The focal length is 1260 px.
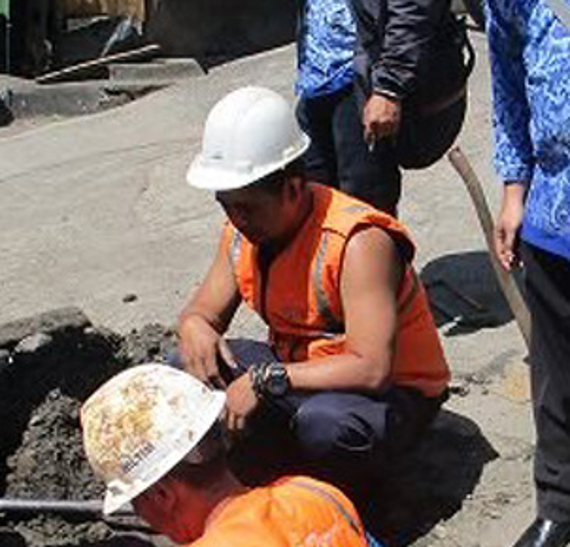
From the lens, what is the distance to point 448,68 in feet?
15.7

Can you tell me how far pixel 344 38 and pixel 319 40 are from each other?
11 cm

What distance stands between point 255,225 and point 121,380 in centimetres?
114

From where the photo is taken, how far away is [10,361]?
15.7ft

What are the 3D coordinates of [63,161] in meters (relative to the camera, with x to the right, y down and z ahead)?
(-1.54, -0.78, 8.83)

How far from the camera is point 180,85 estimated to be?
10429 mm

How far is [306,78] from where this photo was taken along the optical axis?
5016mm

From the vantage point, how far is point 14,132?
10128mm

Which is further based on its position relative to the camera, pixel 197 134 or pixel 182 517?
pixel 197 134

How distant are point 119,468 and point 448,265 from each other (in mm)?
3874

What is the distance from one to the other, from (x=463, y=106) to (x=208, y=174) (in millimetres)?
1716

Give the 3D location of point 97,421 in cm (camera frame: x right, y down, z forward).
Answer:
(-38, 30, 254)

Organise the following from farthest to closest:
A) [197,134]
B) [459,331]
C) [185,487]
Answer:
1. [197,134]
2. [459,331]
3. [185,487]

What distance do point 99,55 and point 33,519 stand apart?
7341 mm

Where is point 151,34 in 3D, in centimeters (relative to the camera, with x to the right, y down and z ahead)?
(-114, -203, 1102)

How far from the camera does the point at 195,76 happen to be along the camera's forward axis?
10656mm

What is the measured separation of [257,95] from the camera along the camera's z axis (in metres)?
3.64

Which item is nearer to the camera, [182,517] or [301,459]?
[182,517]

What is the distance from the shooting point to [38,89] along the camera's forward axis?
34.9 feet

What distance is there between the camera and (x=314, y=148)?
5.11 meters

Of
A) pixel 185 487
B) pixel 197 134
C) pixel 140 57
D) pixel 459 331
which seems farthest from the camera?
pixel 140 57

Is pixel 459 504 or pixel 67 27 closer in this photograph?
pixel 459 504

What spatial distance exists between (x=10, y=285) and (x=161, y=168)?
6.43 ft
